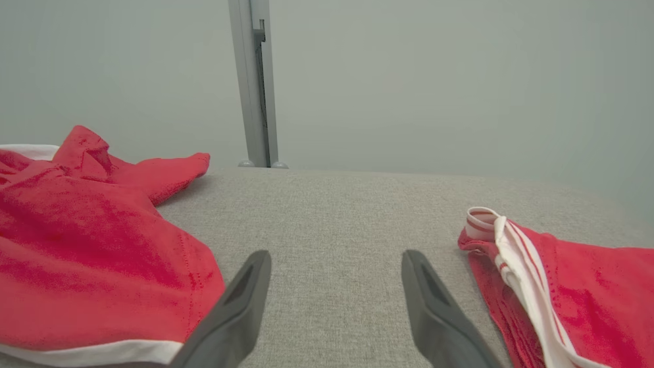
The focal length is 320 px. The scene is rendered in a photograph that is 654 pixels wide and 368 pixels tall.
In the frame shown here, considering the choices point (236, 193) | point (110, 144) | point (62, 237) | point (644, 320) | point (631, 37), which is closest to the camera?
point (644, 320)

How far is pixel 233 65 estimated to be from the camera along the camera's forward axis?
644mm

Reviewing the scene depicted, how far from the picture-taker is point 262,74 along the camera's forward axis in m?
0.659

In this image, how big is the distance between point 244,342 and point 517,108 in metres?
0.705

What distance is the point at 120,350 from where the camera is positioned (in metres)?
0.140

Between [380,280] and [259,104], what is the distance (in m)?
0.550

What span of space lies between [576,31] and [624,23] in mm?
82

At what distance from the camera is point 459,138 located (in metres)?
0.672

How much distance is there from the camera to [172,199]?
0.295 m

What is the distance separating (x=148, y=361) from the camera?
0.470ft

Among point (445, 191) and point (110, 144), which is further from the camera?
point (110, 144)

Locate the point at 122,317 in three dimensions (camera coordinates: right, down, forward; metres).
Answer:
(-0.104, 0.067, 0.155)

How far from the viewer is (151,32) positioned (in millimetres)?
622

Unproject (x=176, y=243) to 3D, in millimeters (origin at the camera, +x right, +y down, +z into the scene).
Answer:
(-95, 38, 202)

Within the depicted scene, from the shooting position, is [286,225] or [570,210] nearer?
[286,225]

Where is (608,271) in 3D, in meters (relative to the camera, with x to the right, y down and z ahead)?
(0.175, 0.053, 0.190)

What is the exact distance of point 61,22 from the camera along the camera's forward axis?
0.618 metres

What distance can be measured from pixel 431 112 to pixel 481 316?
0.529m

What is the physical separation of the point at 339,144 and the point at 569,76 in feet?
1.444

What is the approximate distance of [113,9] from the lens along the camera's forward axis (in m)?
0.607

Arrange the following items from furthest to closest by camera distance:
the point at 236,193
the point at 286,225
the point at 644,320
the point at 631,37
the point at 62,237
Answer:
the point at 631,37 > the point at 236,193 > the point at 286,225 > the point at 62,237 > the point at 644,320

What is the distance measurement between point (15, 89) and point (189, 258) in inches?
30.01

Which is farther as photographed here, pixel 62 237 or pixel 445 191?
pixel 445 191
